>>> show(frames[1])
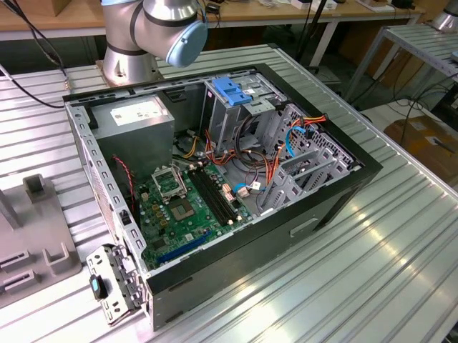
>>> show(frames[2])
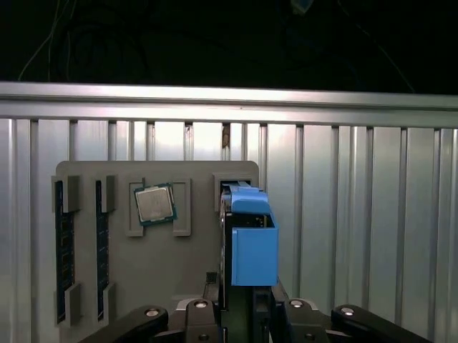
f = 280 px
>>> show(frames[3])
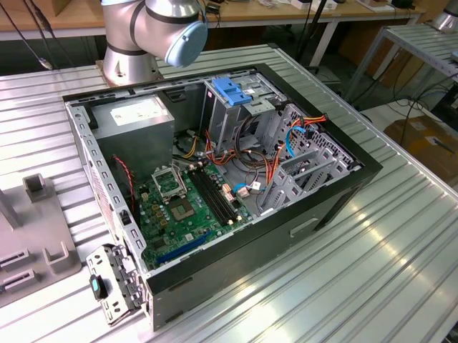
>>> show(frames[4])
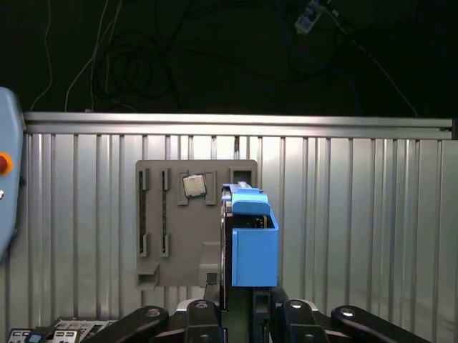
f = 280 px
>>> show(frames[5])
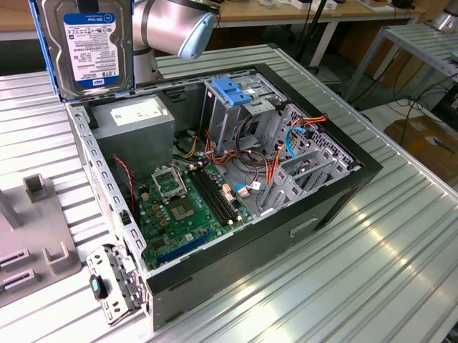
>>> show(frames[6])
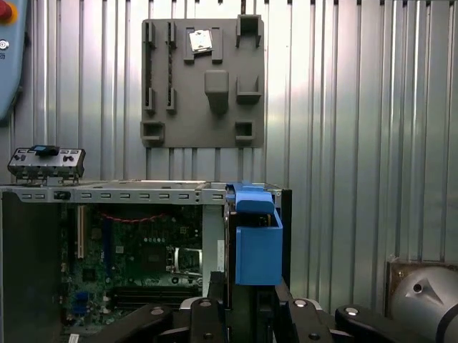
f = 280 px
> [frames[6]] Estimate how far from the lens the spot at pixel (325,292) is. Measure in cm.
49.2
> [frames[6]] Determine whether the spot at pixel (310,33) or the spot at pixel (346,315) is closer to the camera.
spot at pixel (346,315)
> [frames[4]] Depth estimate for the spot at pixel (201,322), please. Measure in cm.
9.8
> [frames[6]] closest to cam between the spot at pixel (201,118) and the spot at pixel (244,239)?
spot at pixel (244,239)
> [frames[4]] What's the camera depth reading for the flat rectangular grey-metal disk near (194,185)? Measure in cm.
46.9
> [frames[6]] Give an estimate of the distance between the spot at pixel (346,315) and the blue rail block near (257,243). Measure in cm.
4.2
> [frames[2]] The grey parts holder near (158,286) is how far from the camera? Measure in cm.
29.2
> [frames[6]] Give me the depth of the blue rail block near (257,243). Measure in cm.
11.8
